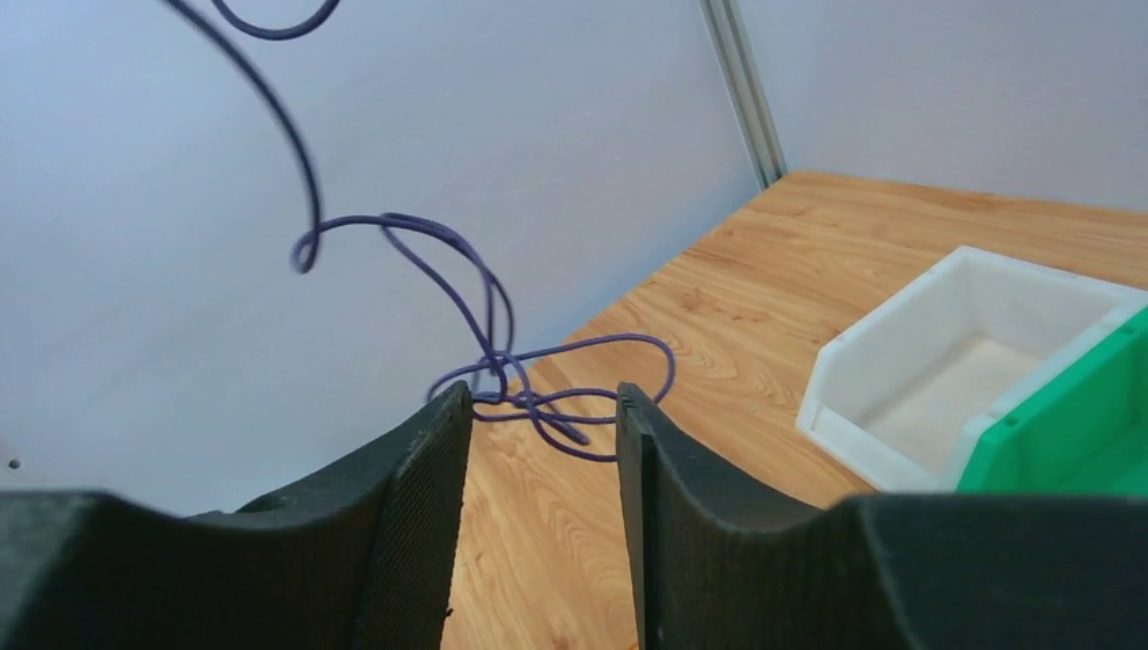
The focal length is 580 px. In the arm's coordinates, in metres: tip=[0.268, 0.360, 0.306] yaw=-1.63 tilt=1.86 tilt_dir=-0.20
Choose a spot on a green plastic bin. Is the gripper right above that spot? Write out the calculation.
Green plastic bin: at (1066, 446)
Spot straight below the gripper: below the picture
Error right in the picture ~ 0.206 m
Error up in the picture ~ 0.133 m
Picture right, in the arm's axes = (cos(yaw), sin(yaw)) = (cos(-1.63), sin(-1.63)) = (-0.059, -0.998)
Picture up, in the arm's axes = (-sin(yaw), cos(yaw)) = (0.998, -0.059)
Move = error right * picture right + error up * picture up = 0.206 * (-0.059, -0.998) + 0.133 * (0.998, -0.059) = (0.121, -0.213) m
New position = tip + move = (0.268, 0.360) + (0.121, -0.213) = (0.389, 0.147) m
Distance to move = sqrt(0.121**2 + (-0.213)**2) = 0.245 m
Lined up (within 0.02 m)? 0.245 >= 0.02, so no
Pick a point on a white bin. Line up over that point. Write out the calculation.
White bin: at (978, 332)
Spot straight below the gripper: below the picture
Error right in the picture ~ 0.233 m
Error up in the picture ~ 0.269 m
Picture right, in the arm's axes = (cos(yaw), sin(yaw)) = (cos(-1.63), sin(-1.63)) = (-0.059, -0.998)
Picture up, in the arm's axes = (-sin(yaw), cos(yaw)) = (0.998, -0.059)
Move = error right * picture right + error up * picture up = 0.233 * (-0.059, -0.998) + 0.269 * (0.998, -0.059) = (0.255, -0.248) m
New position = tip + move = (0.268, 0.360) + (0.255, -0.248) = (0.523, 0.112) m
Distance to move = sqrt(0.255**2 + (-0.248)**2) = 0.356 m
Lined up to begin with (within 0.02 m)? 0.356 >= 0.02, so no
